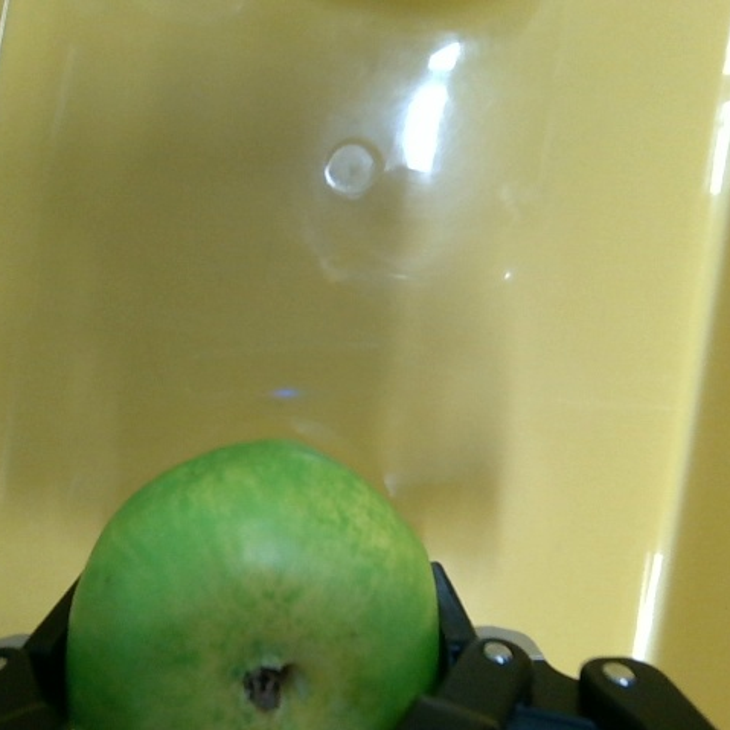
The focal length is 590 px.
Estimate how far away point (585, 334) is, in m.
0.168
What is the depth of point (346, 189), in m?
0.169
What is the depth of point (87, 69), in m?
0.169
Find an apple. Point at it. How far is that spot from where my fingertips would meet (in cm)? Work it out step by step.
Where the fingertips would meet: at (263, 582), depth ≈ 16.4 cm
Apple: at (256, 593), depth ≈ 10.0 cm
Forward = object depth - fingertip depth = 10.0 - 16.4 = -6.4 cm
Right of the fingertips ≈ 0.3 cm
Down from the fingertips ≈ -2.1 cm
Total distance = √(forward² + right² + down²) = √((-6.4)² + 0.3² + (-2.1)²) = 6.7 cm
